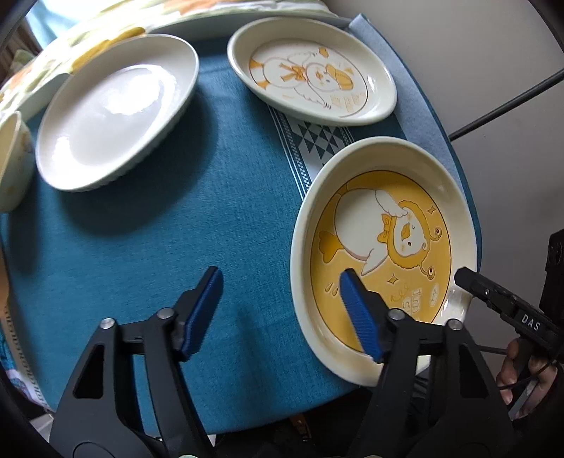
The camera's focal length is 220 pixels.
[request] Estimate the camera's range to pixel x=311, y=195. (in cm)
[reply] Around 12.6 centimeters
[request] What's the distance to pixel x=286, y=344 from the camera position (cm)?
[reply] Around 14.2 centimeters
[request] Distance from pixel x=370, y=92 to pixel x=235, y=35 (cm)?
[reply] Around 15.2 centimeters
[request] Depth to pixel x=154, y=100, please. (in cm)
[reply] Around 14.5 centimeters
[request] Where along the depth axis is pixel x=338, y=247, counting from the camera (cm)?
[reply] Around 14.9 centimeters
[request] Answer this for the image: pixel x=235, y=35 closer to the camera than pixel x=370, y=92? Return a boolean.
[reply] True
[request] How far into the scene is pixel x=294, y=217, counting from the camera (cm)?
[reply] Around 16.4 centimeters
